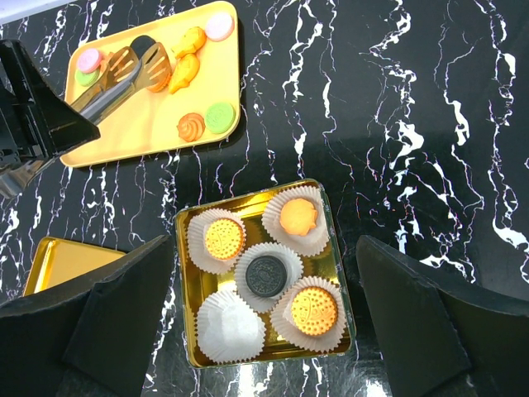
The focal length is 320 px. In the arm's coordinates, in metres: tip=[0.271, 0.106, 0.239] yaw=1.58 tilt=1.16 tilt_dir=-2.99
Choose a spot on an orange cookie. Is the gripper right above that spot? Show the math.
Orange cookie: at (315, 308)
Where the gripper would land: (330, 270)
Error right in the picture ≈ -0.017 m
Error up in the picture ≈ -0.038 m
Picture right, in the arm's axes = (cos(yaw), sin(yaw)) = (cos(1.58), sin(1.58)) = (-0.009, 1.000)
Picture up, in the arm's axes = (-sin(yaw), cos(yaw)) = (-1.000, -0.009)
Move = error right * picture right + error up * picture up = -0.017 * (-0.009, 1.000) + (-0.038) * (-1.000, -0.009) = (0.038, -0.017) m
New position = tip + move = (0.271, 0.106) + (0.038, -0.017) = (0.309, 0.089) m
Distance to move = sqrt(0.038^2 + (-0.017)^2) = 0.042 m
Lined up (within 0.02 m)? 0.042 >= 0.02, so no
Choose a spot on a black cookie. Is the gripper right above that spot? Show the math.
Black cookie: at (265, 272)
Where the gripper would land: (330, 270)
Error right in the picture ≈ -0.070 m
Error up in the picture ≈ 0.000 m
Picture right, in the arm's axes = (cos(yaw), sin(yaw)) = (cos(1.58), sin(1.58)) = (-0.009, 1.000)
Picture up, in the arm's axes = (-sin(yaw), cos(yaw)) = (-1.000, -0.009)
Move = error right * picture right + error up * picture up = -0.070 * (-0.009, 1.000) + 0.000 * (-1.000, -0.009) = (0.001, -0.070) m
New position = tip + move = (0.271, 0.106) + (0.001, -0.070) = (0.272, 0.036) m
Distance to move = sqrt(0.001^2 + (-0.070)^2) = 0.070 m
Lined up (within 0.02 m)? 0.070 >= 0.02, so no
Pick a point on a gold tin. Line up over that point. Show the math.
Gold tin: at (199, 284)
Where the gripper would land: (330, 270)
Error right in the picture ≈ -0.150 m
Error up in the picture ≈ -0.013 m
Picture right, in the arm's axes = (cos(yaw), sin(yaw)) = (cos(1.58), sin(1.58)) = (-0.009, 1.000)
Picture up, in the arm's axes = (-sin(yaw), cos(yaw)) = (-1.000, -0.009)
Move = error right * picture right + error up * picture up = -0.150 * (-0.009, 1.000) + (-0.013) * (-1.000, -0.009) = (0.014, -0.150) m
New position = tip + move = (0.271, 0.106) + (0.014, -0.150) = (0.285, -0.044) m
Distance to move = sqrt(0.014^2 + (-0.150)^2) = 0.151 m
Already lined up (within 0.02 m)? 0.151 >= 0.02, so no
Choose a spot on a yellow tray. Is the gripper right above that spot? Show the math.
Yellow tray: at (140, 128)
Where the gripper would land: (330, 270)
Error right in the picture ≈ -0.266 m
Error up in the picture ≈ 0.212 m
Picture right, in the arm's axes = (cos(yaw), sin(yaw)) = (cos(1.58), sin(1.58)) = (-0.009, 1.000)
Picture up, in the arm's axes = (-sin(yaw), cos(yaw)) = (-1.000, -0.009)
Move = error right * picture right + error up * picture up = -0.266 * (-0.009, 1.000) + 0.212 * (-1.000, -0.009) = (-0.210, -0.268) m
New position = tip + move = (0.271, 0.106) + (-0.210, -0.268) = (0.061, -0.162) m
Distance to move = sqrt((-0.210)^2 + (-0.268)^2) = 0.340 m
Lined up (within 0.02 m)? 0.340 >= 0.02, so no
